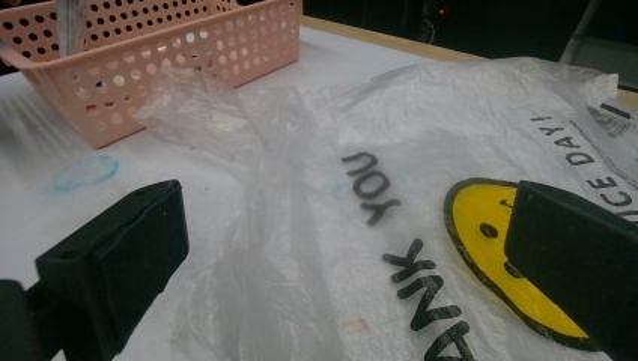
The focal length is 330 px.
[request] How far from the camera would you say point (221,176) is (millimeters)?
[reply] 258mm
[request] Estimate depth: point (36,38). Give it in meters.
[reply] 0.377m
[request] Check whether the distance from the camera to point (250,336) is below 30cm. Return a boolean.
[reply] True
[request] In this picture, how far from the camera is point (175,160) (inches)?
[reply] 10.9in
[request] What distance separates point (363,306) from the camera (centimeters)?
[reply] 17.2cm
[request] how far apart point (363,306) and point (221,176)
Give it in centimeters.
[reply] 14.9cm
